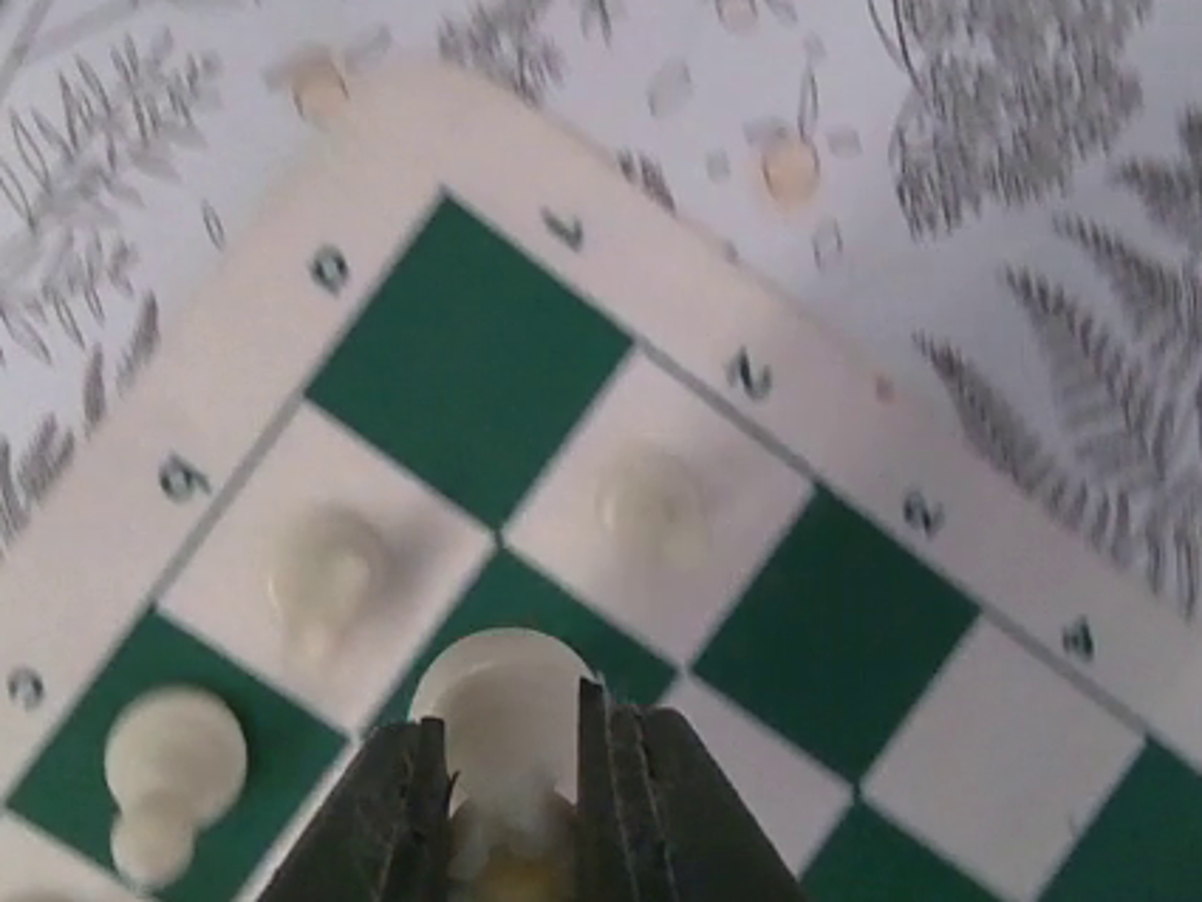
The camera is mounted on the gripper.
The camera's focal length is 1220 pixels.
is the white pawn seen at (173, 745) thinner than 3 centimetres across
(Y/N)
Y
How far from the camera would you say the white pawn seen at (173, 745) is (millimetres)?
176 millimetres.
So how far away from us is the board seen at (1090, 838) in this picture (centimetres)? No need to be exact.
Approximately 20 centimetres.
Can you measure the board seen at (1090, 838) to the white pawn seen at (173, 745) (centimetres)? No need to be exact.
Just about 15 centimetres.
